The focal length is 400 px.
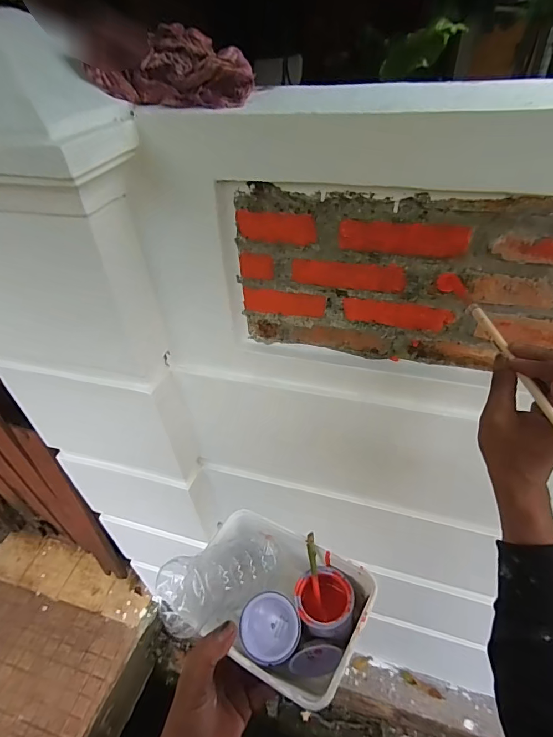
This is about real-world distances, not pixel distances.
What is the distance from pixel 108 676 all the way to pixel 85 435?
932 millimetres

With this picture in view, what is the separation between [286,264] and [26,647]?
1.71m

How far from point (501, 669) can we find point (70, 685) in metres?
1.55

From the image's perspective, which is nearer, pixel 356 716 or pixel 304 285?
pixel 304 285

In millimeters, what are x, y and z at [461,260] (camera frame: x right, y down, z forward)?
(228, -132, 489)

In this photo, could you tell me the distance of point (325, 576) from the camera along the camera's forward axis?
1.322 feet

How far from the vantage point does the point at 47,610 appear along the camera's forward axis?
151.1cm

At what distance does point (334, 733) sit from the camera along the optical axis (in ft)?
4.52

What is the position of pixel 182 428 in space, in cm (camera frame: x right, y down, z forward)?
(-19.4, 12.3, 82.1)

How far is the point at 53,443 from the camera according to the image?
958 millimetres

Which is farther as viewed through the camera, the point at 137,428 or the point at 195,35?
the point at 137,428

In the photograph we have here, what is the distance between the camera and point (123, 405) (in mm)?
1070

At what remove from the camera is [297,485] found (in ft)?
2.91

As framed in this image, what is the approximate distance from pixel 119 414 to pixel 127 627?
89.6cm

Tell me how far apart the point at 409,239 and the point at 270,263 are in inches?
7.60

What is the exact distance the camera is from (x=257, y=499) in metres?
0.90

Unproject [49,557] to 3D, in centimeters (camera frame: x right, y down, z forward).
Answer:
(-94.9, 78.7, 165.9)

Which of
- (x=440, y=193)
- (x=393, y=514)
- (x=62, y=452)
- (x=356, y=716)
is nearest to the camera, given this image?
(x=440, y=193)

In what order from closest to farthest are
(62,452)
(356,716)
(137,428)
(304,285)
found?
(304,285)
(62,452)
(137,428)
(356,716)

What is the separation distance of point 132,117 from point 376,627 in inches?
63.00

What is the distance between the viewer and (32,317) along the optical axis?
81.2 centimetres

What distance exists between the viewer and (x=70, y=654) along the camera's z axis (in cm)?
140.5

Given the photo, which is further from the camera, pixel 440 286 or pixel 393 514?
pixel 393 514
